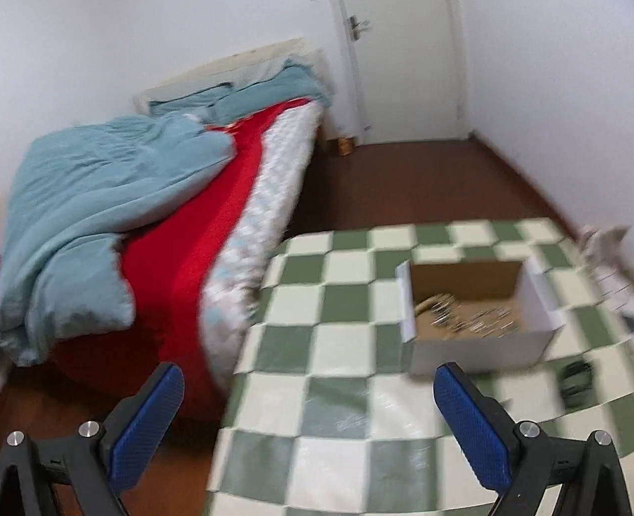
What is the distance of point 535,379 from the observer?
0.272 m

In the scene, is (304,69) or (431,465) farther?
(304,69)

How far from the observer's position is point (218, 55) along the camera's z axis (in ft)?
6.227

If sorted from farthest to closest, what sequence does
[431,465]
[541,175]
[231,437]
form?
[541,175] → [231,437] → [431,465]

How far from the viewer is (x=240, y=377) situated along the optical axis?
1.174ft

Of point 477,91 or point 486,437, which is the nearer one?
point 486,437

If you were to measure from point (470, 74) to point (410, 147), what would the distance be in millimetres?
801

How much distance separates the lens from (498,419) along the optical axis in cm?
6.8

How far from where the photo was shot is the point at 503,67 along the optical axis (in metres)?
1.302

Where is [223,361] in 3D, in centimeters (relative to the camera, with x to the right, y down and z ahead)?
(-15.0, 16.6, 45.5)

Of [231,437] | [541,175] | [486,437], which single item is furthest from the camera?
[541,175]

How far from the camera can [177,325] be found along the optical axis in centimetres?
44.4

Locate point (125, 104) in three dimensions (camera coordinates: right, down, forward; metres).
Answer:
(-1.705, -1.415, 2.099)

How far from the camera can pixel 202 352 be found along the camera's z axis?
1.477 feet

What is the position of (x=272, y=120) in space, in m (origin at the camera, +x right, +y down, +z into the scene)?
(-0.213, -0.671, 1.376)

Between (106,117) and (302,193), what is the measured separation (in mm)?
2062

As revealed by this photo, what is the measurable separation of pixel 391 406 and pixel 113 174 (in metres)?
0.834

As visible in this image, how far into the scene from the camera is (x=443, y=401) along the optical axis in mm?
98

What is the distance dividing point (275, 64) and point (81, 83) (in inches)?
67.11

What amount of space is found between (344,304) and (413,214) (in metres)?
1.107

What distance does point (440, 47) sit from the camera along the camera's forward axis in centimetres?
173.3

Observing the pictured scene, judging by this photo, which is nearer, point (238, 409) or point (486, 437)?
point (486, 437)

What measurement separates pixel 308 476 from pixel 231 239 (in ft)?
1.462
